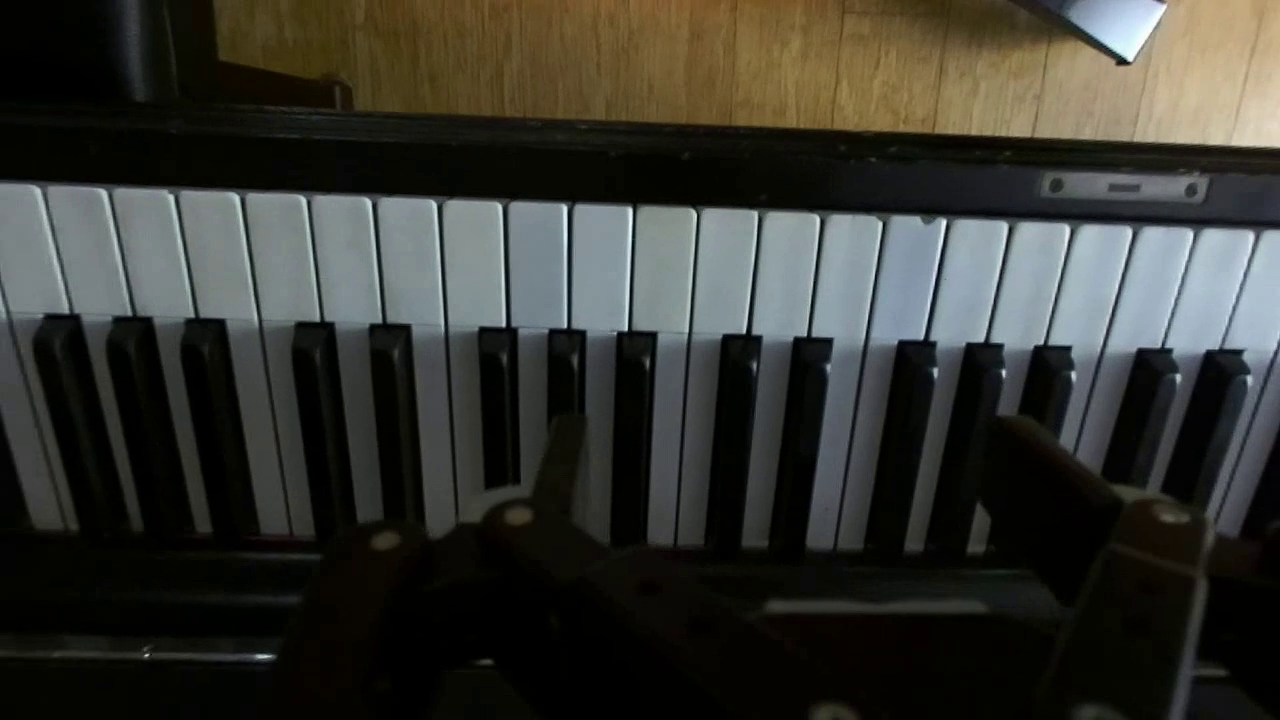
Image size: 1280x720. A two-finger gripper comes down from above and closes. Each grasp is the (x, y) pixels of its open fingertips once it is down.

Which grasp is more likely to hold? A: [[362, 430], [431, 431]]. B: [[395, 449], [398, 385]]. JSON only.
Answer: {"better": "A", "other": "too_narrow"}

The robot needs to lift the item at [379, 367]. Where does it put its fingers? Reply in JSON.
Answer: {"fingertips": [[361, 422], [432, 413]]}

